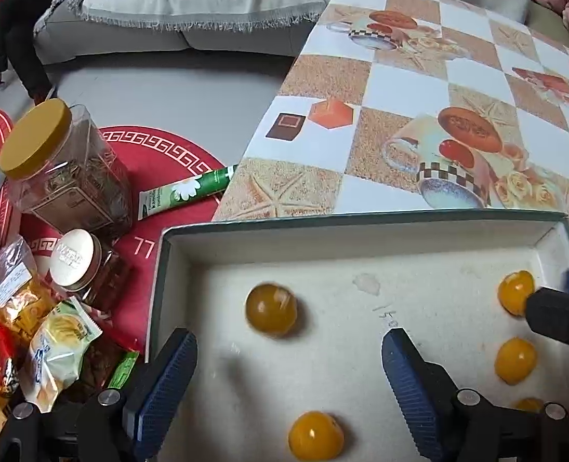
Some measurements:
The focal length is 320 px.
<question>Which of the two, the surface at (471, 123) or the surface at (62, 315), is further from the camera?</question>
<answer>the surface at (62, 315)</answer>
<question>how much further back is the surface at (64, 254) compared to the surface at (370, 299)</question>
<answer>around 164 mm</answer>
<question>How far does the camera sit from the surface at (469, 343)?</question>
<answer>around 129 mm</answer>
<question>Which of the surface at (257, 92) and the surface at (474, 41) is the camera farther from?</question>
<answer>the surface at (257, 92)</answer>
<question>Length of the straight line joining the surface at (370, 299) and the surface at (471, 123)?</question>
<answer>around 160 mm</answer>
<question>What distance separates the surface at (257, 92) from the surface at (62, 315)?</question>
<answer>around 949 mm</answer>
